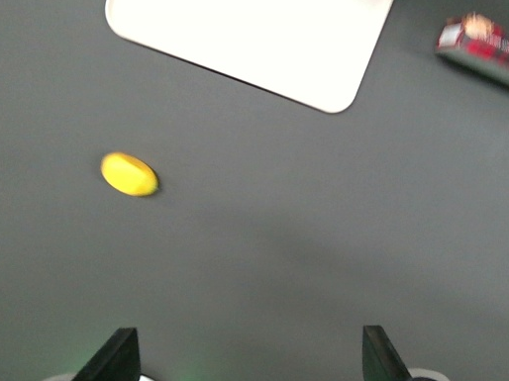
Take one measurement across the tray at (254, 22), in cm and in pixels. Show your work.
Actual span ≈ 36.2 cm
Edges: (124, 37), (377, 37)
Span in pixels = 377 - 124 = 253 px
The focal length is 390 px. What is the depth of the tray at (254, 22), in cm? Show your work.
Depth = focal length × actual span / span in pixels = 390 × 36.2 / 253 = 55.8 cm
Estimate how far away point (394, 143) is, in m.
0.587
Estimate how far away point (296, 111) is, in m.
0.574
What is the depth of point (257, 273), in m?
0.636
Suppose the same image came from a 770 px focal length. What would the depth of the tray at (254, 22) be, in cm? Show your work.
Depth = focal length × actual span / span in pixels = 770 × 36.2 / 253 = 110.2 cm
